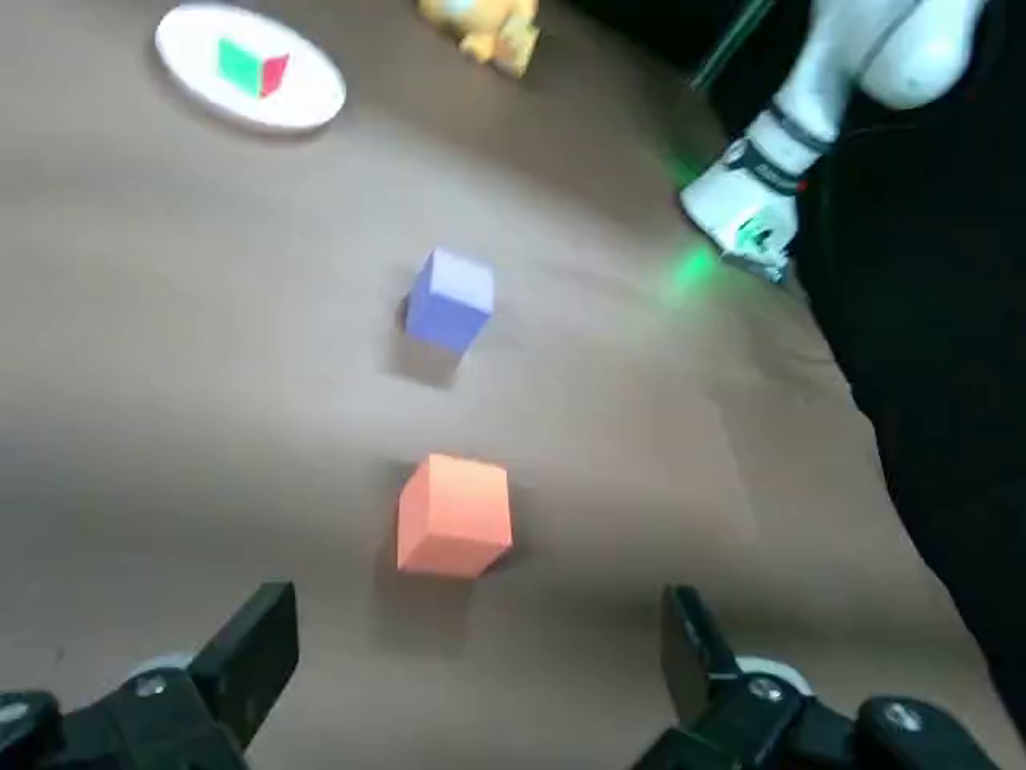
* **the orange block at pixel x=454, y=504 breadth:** 84 millimeters
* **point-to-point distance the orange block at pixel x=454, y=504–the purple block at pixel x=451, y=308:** 196 millimeters
